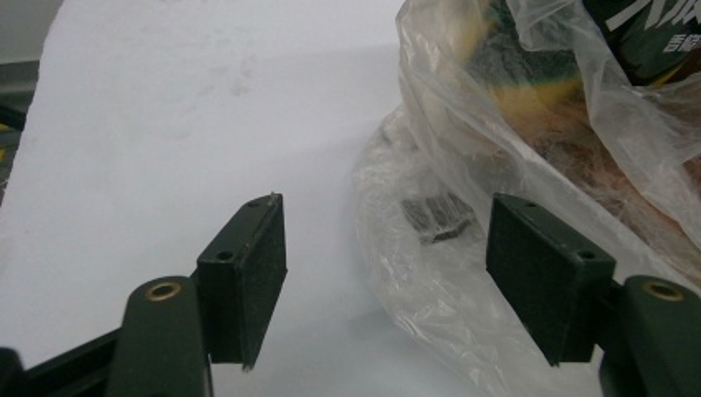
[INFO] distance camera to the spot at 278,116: 0.23m
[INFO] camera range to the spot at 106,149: 0.19m
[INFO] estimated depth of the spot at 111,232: 0.16m
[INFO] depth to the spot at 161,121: 0.21m
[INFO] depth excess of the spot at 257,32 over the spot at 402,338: 0.16m
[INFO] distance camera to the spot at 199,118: 0.22m
